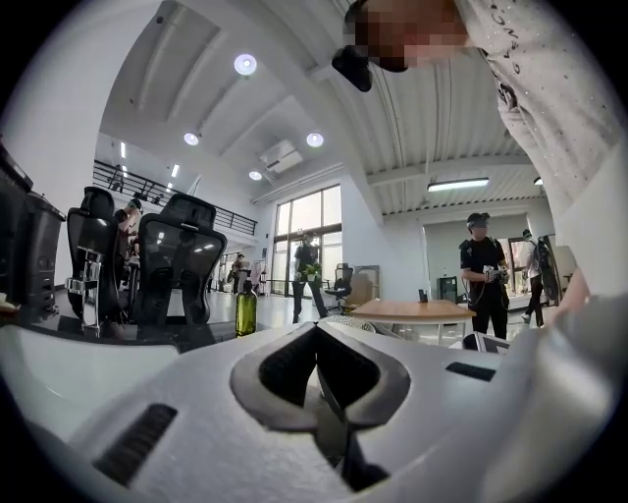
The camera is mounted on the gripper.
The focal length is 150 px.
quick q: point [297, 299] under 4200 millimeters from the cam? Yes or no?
yes

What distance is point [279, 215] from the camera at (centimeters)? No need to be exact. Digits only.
547

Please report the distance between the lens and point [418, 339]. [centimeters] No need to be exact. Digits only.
178

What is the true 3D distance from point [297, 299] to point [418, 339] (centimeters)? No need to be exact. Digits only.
195

